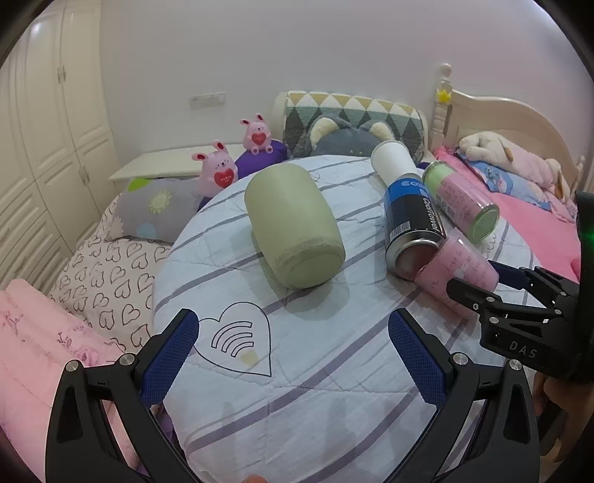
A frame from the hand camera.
**i need the depth for the surface at (x=400, y=277)**
20.3 centimetres

**When you look at this photo, can you tell me which of the two, the surface at (x=157, y=145) or the surface at (x=108, y=244), is positioned farther away from the camera that took it?**
the surface at (x=157, y=145)

**How far does the camera sit from the surface at (x=182, y=145)?**
129.1 centimetres

**Please verify whether the lens is less than 72 centimetres from the surface at (x=100, y=224). Reply YES or NO.**
NO

**What's the camera depth reading for the surface at (x=101, y=219)?**
99.9 centimetres

**Between the surface at (x=108, y=244) and the surface at (x=182, y=145), what's the distance?**
80.3 centimetres

**Say the depth of the surface at (x=284, y=76).**
93.9 centimetres

